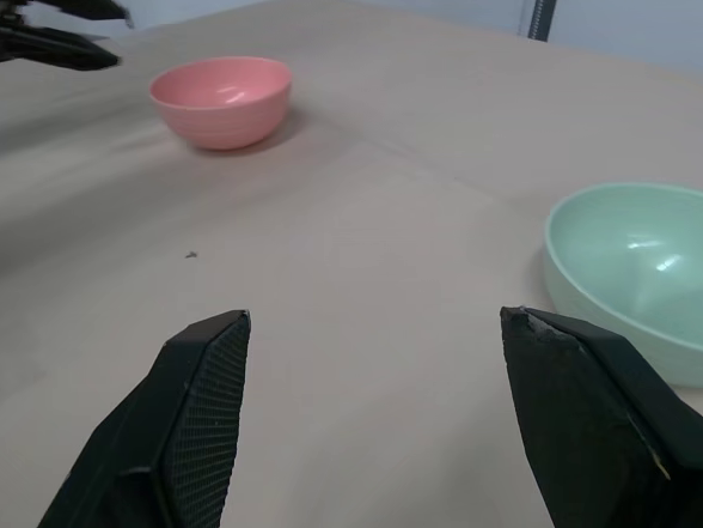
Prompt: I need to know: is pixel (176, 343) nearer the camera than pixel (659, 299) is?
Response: Yes

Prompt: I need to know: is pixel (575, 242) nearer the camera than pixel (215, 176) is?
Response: Yes

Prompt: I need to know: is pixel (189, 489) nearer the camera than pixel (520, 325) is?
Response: Yes

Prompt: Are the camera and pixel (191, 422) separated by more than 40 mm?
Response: Yes

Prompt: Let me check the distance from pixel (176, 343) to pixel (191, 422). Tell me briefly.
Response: 16 mm or so.

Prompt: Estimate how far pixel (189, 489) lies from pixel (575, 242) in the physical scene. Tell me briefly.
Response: That's roughly 270 mm.

